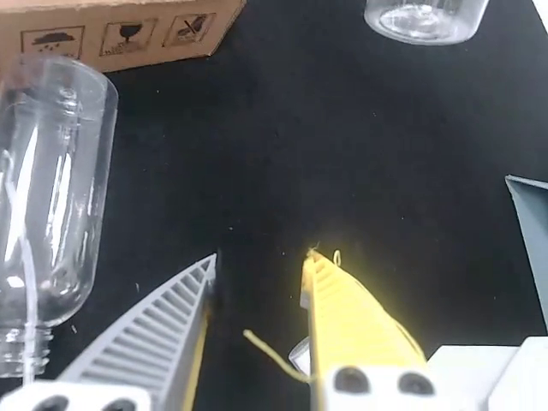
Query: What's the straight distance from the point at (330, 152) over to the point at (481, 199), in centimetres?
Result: ~15.1 cm
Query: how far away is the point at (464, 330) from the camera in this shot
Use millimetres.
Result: ~261 mm
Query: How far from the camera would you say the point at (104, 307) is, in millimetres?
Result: ~167 mm
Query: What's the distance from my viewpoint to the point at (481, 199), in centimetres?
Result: ~32.2 cm
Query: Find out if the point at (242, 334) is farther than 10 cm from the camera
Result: yes
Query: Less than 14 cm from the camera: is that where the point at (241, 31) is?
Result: no
